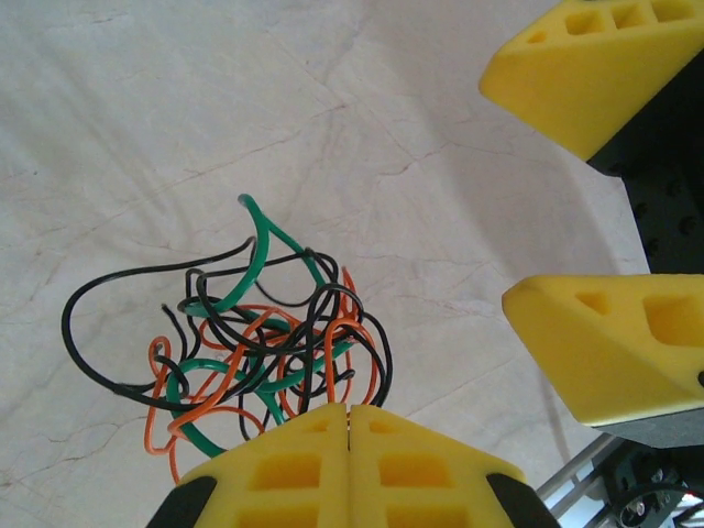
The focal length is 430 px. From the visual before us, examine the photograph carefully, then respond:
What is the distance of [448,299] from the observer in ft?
0.909

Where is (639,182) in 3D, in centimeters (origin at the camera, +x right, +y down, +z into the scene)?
(11.3, -3.2, 16.4)

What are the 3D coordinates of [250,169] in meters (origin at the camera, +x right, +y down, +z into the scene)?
(-0.049, -0.049, 0.223)

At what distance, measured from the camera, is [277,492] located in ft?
0.197

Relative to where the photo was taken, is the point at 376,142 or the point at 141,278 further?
the point at 376,142

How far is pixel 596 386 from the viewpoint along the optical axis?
0.094m

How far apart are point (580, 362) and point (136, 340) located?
0.172 m

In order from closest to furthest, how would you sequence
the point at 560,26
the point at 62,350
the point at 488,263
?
1. the point at 560,26
2. the point at 62,350
3. the point at 488,263

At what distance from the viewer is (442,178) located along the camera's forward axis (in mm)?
287

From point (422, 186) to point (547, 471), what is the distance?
8.62 inches

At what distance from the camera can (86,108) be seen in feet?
0.622

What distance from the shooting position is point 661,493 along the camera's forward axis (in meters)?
0.339

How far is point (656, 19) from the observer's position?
12.3cm

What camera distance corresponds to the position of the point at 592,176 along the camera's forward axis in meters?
0.370

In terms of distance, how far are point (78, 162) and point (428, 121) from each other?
205 millimetres

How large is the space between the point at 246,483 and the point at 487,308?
0.256 m

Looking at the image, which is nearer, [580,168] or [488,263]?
[488,263]

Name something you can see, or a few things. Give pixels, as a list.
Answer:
- cables [259, 347]
